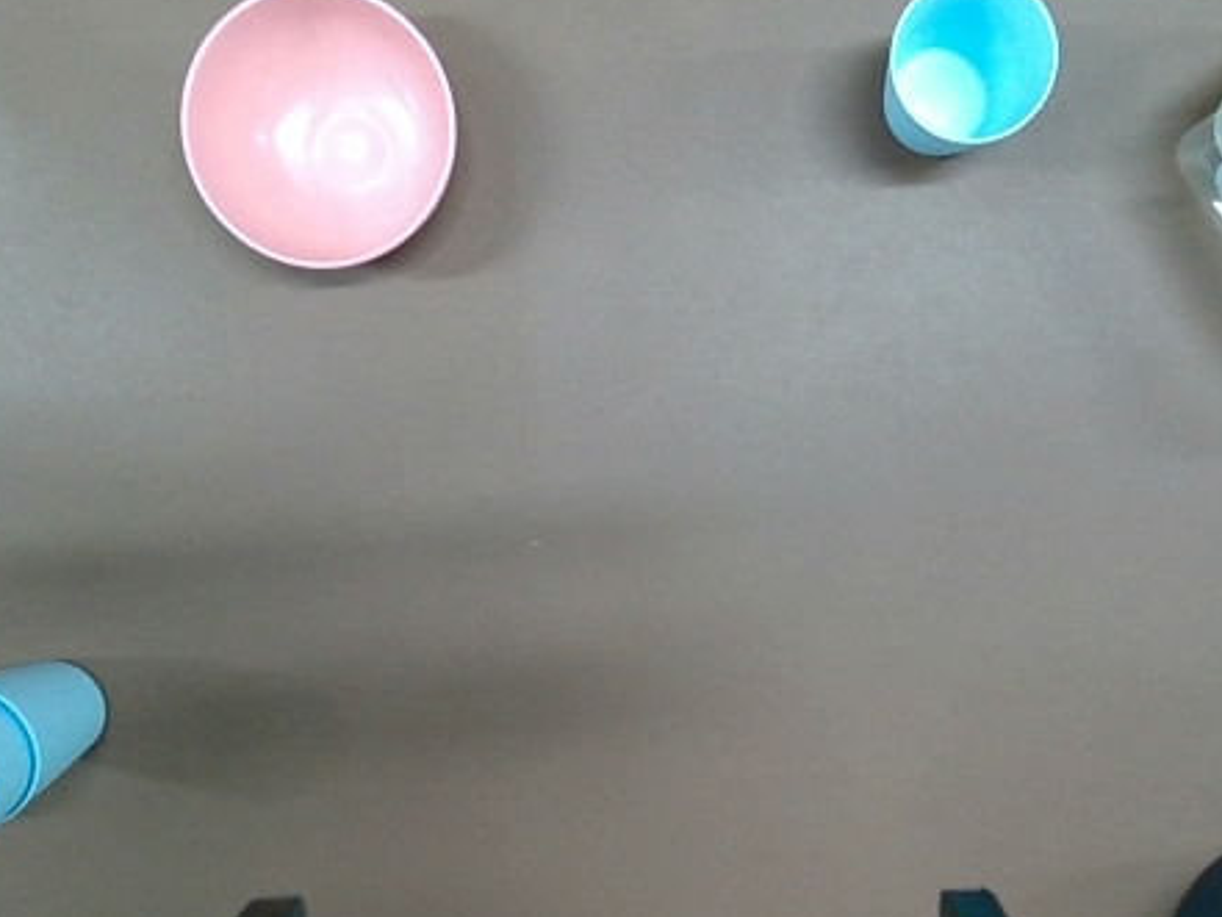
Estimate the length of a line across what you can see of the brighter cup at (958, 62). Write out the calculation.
Physical size ≈ 8.6 cm
Edge pixels: (890, 62), (1057, 62)
Apparent size = 1057 − 890 = 167 px
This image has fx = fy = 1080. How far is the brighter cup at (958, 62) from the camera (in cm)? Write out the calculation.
Distance from the camera = focal length × physical size / apparent size = 1080 × 8.6 / 167 = 55.6 cm
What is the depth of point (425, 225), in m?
0.57
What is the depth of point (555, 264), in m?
0.58
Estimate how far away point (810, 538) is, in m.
0.60
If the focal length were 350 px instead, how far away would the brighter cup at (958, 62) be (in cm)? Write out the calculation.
Distance from the camera = focal length × physical size / apparent size = 350 × 8.6 / 167 = 18.0 cm
